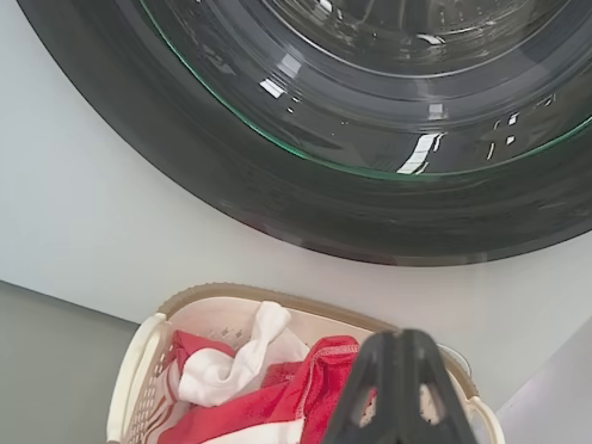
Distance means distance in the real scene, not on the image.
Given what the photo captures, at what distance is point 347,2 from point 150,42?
0.439ft

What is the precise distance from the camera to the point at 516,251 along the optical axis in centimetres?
41.0

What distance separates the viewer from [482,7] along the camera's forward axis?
15.00 inches

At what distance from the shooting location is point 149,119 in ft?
1.32

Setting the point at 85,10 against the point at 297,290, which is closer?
the point at 85,10

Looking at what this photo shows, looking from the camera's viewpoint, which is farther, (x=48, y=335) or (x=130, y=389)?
(x=48, y=335)

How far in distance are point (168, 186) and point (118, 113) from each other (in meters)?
0.09

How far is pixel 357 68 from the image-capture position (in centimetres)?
42.4

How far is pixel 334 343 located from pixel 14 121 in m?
0.29

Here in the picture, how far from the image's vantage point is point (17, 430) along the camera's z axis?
50.7 centimetres

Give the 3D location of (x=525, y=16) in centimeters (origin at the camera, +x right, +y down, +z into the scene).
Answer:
(15.2, -13.8, 37.2)

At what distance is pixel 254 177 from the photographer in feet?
1.37

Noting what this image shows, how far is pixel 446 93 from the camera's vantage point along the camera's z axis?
41.0 centimetres

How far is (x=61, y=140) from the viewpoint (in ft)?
1.55

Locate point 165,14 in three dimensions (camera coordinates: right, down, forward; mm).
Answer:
(-76, -124, 371)

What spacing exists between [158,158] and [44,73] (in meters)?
0.10

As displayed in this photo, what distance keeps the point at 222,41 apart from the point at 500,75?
0.618 ft

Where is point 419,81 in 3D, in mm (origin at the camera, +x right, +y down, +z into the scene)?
(90, -101, 414)

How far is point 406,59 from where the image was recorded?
1.355ft

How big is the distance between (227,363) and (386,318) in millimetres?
151
